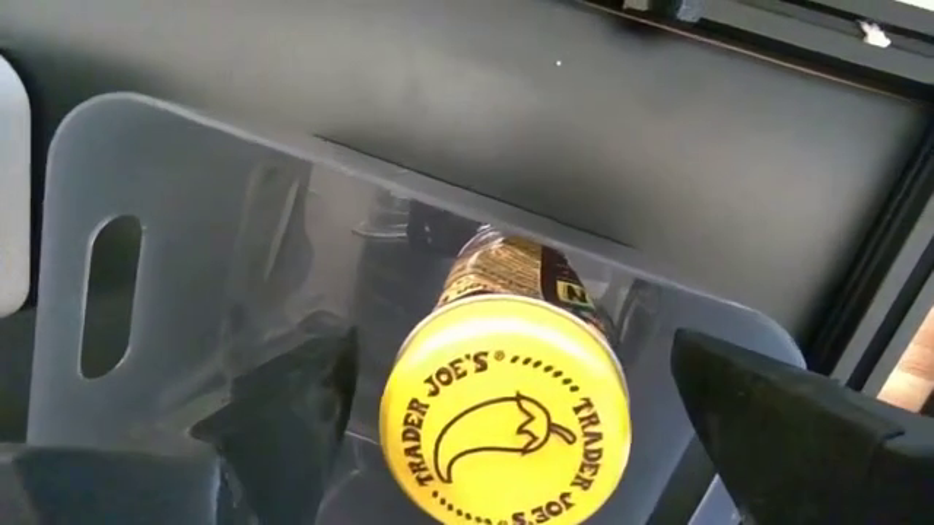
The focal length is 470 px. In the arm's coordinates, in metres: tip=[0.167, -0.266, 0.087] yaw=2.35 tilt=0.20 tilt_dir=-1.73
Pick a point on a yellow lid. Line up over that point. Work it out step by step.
Yellow lid: pixel (504, 413)
Going straight down, the gripper lands at: (520, 347)
Error right in the picture ≈ -0.003 m
Error up in the picture ≈ -0.004 m
Picture right, in the arm's axes = (cos(yaw), sin(yaw)) = (cos(2.35), sin(2.35)) = (-0.703, 0.711)
Picture up, in the arm's axes = (-sin(yaw), cos(yaw)) = (-0.711, -0.703)
Move = error right × picture right + error up × picture up = -0.003 × (-0.703, 0.711) + (-0.004) × (-0.711, -0.703) = (0.005, 0.001) m
Goal = tip + move = (0.167, -0.266) + (0.005, 0.001) = (0.172, -0.265) m
Length of the move = √(0.005² + 0.001²) = 0.005 m
Lined up before the move (within 0.02 m)? 0.005 < 0.02, so yes
